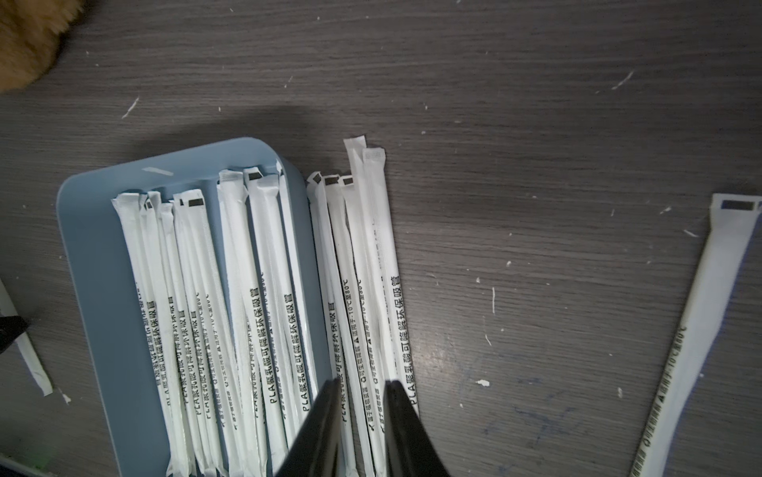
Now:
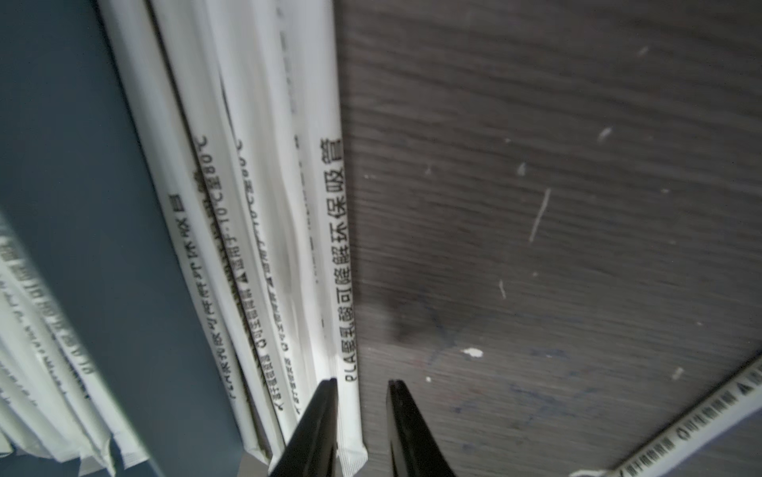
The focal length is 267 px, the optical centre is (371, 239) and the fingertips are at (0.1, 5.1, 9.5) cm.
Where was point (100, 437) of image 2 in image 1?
[264, 456]
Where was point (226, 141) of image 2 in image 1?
[353, 279]
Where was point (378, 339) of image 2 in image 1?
[427, 376]
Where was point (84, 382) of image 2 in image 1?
[266, 412]
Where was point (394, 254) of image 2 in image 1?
[428, 324]
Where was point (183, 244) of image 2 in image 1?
[331, 325]
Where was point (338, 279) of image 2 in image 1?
[402, 338]
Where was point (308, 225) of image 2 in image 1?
[387, 312]
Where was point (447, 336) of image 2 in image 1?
[465, 372]
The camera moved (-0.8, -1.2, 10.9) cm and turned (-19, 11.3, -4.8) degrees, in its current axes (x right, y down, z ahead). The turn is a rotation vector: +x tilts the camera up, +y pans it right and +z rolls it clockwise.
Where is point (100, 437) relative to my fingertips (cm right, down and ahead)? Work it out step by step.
In image 1: (264, 456)
Lens distortion: small
With the camera's turn undone = (264, 456) rotated by (19, -11.3, 4.8) degrees = (210, 340)
Shift in x = 210 - 100 = 110 px
Pixels from centre = 210 - 371 = -161 px
Depth = (focal length × move right - pixels from centre × move ahead) / shift = (267 × (-0.8) - (-161) × 10.9) / 110 = (-213.6 - (-1754.9)) / 110 = 1541.3 / 110 = 14.0 cm
Right of the camera ≈ -14.2 cm
Down from the camera ≈ 9.7 cm
From the fingertips = (right, down, depth) - fingertips = (-14.2, 9.7, 14.0) - (0.1, 5.1, 9.5) = (-14.3, 4.6, 4.5) cm
Between the fingers? no
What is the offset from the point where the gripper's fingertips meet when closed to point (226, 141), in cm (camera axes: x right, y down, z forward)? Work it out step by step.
In image 1: (353, 279)
Lens distortion: small
With the camera's turn undone = (353, 279) rotated by (19, -11.3, 4.8) degrees = (298, 185)
Shift in x = 298 - 226 = 72 px
Pixels from centre = 298 - 371 = -73 px
Depth = (focal length × move right - pixels from centre × move ahead) / shift = (267 × (-0.8) - (-73) × 10.9) / 72 = (-213.6 - (-795.7)) / 72 = 582.1 / 72 = 8.1 cm
Right of the camera ≈ -4.4 cm
Down from the camera ≈ -2.8 cm
From the fingertips = (right, down, depth) - fingertips = (-4.4, -2.8, 8.1) - (0.1, 5.1, 9.5) = (-4.5, -7.9, -1.4) cm
Between the fingers? no
